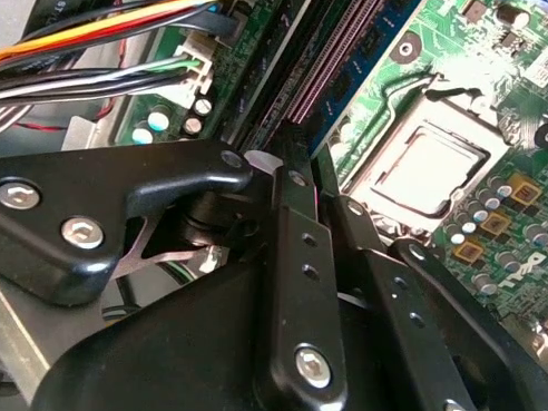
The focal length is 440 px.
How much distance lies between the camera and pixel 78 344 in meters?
0.064

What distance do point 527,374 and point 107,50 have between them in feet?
0.553

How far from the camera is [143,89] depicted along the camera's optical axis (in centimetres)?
12.5

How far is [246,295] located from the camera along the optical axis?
3.35 inches

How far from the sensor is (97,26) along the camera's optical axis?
104mm

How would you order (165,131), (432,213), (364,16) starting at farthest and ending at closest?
(432,213)
(165,131)
(364,16)

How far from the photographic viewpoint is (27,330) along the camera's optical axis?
6.6 centimetres

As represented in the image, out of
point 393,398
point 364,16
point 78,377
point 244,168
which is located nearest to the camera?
point 78,377

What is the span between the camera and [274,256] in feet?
0.296

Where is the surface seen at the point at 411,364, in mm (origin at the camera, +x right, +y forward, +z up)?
(24, 78, -27)

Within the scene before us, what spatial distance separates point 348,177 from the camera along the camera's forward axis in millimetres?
188

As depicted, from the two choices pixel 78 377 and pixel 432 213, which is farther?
pixel 432 213

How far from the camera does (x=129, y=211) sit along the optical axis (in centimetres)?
8.8

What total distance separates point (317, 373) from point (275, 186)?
2.50 inches

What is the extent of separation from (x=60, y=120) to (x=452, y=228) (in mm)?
180

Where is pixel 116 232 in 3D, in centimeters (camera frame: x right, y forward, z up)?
(-2.7, 7.6, -0.5)

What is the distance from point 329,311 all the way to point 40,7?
3.79 inches

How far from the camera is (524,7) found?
0.150 m

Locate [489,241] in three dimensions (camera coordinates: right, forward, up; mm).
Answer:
(103, 212, -17)

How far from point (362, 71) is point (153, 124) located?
3.12 inches

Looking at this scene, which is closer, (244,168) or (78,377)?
(78,377)

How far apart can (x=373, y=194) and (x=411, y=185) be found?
1.6cm

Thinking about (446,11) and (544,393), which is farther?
(446,11)
